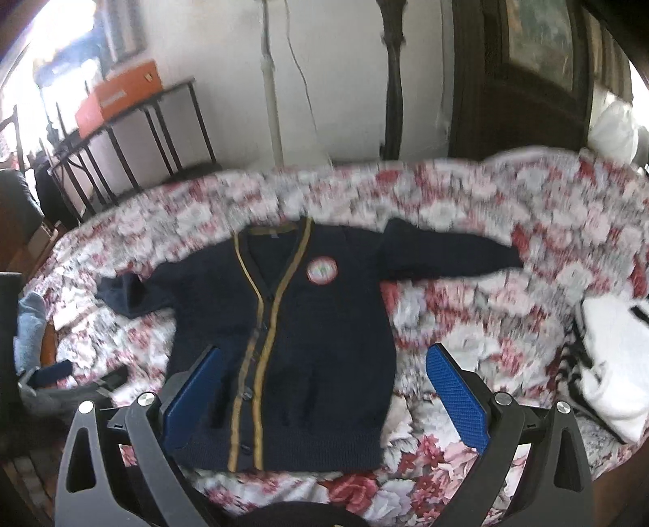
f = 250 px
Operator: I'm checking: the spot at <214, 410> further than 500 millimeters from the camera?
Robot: No
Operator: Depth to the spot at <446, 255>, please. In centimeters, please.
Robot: 39.9 centimeters
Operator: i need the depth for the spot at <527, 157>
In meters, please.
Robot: 0.485 meters
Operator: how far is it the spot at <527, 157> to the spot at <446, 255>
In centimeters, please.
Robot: 48.5 centimeters
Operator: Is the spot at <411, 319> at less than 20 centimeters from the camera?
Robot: No
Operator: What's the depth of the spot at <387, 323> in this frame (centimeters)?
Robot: 33.7 centimeters
